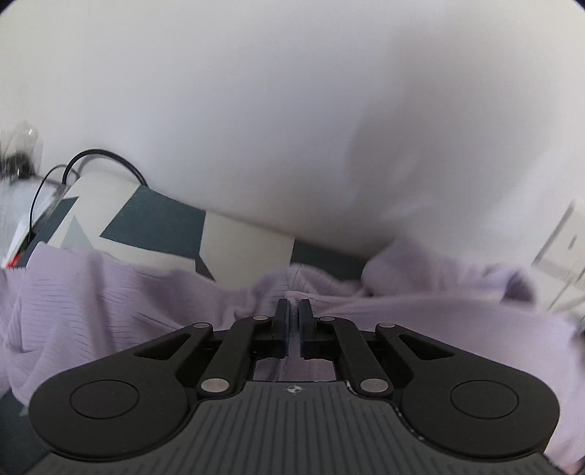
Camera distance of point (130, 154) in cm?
Approx. 24.8 centimeters.
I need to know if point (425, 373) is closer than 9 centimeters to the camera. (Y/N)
Y.
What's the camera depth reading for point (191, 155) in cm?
Approx. 23.9 centimeters.
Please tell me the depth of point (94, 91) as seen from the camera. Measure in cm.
Approx. 20.3 centimeters.
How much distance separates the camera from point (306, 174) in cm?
Approx. 23.1 centimeters.
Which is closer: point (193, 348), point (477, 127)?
Point (193, 348).
